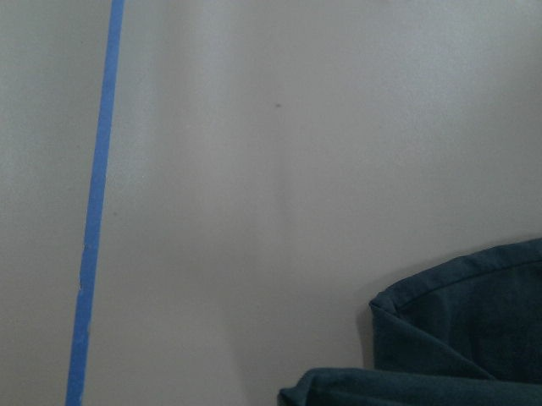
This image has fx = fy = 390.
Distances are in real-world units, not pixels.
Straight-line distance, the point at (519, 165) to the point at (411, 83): nine centimetres.
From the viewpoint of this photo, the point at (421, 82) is twenty-seven centimetres away.
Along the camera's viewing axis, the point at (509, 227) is twenty-five centimetres out.
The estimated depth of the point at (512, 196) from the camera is twenty-five centimetres.
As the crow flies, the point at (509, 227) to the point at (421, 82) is eleven centimetres.
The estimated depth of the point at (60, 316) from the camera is twenty-four centimetres.
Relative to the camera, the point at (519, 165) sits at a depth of twenty-six centimetres.
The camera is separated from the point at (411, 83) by twenty-seven centimetres.
